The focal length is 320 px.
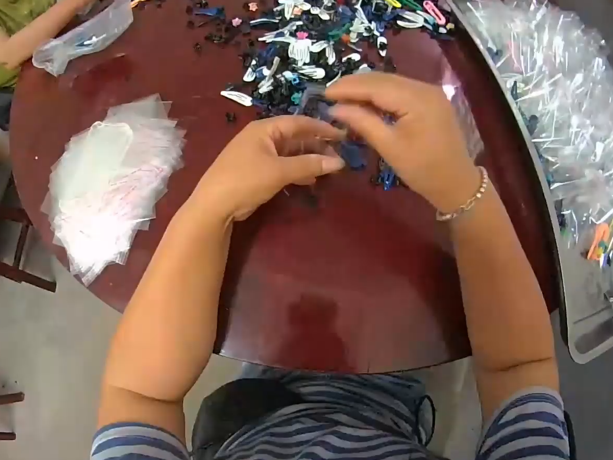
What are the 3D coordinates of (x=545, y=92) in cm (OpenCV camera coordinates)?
(37.5, -21.7, 35.8)

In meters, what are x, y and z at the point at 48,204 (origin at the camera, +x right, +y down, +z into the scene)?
(-0.351, -0.043, 0.336)

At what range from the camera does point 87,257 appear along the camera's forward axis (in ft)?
1.04

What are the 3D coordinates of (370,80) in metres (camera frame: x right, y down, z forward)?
(0.049, -0.110, 0.215)

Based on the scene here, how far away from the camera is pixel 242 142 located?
264mm

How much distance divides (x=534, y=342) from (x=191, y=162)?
1.387ft

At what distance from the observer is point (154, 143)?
36.1 cm

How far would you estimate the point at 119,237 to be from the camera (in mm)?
327

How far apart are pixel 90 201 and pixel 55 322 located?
1.09m

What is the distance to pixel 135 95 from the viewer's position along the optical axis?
1.319 feet

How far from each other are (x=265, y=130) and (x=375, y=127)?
0.10 metres

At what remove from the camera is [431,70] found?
469mm

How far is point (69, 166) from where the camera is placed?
1.127 ft

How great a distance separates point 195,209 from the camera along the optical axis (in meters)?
0.26

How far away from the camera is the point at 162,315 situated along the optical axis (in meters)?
0.25
